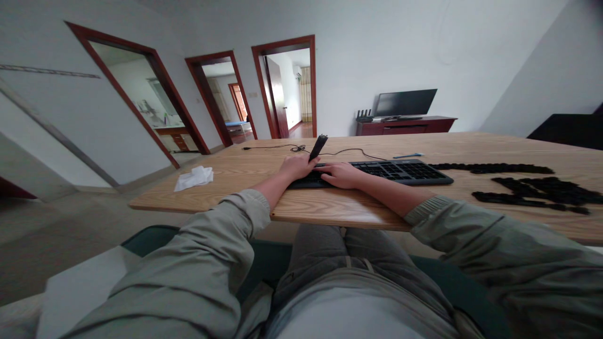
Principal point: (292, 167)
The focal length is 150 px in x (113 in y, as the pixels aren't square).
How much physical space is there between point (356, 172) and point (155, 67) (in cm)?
308.5

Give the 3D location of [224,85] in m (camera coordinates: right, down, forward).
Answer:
(-2.311, -3.728, 4.977)

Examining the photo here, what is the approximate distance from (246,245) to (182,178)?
435 mm

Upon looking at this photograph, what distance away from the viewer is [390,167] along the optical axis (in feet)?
1.392

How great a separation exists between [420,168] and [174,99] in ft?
10.402

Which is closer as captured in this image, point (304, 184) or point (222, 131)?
point (304, 184)

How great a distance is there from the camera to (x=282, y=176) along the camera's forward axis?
0.354 meters

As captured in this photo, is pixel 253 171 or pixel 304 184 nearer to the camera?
pixel 304 184

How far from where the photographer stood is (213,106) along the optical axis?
2799mm

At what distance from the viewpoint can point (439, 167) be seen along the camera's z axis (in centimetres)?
42.8

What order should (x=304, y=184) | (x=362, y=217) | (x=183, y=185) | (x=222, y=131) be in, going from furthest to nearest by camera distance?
(x=222, y=131) → (x=183, y=185) → (x=304, y=184) → (x=362, y=217)

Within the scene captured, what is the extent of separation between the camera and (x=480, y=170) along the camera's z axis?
389 millimetres

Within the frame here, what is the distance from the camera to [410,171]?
1.310 feet

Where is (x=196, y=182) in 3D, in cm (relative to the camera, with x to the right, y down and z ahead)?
(-30.4, 6.3, 46.5)

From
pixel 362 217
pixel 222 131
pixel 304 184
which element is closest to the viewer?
pixel 362 217

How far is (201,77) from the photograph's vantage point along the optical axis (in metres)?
2.403

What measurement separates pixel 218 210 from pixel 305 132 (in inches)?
251.66

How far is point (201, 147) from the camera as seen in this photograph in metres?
2.821

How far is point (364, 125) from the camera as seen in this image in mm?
2197

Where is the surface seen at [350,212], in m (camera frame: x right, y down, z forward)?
(0.118, 0.121, 0.294)

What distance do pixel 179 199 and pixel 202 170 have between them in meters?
0.170

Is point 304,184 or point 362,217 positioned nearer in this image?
point 362,217

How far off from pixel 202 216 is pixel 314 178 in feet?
0.932
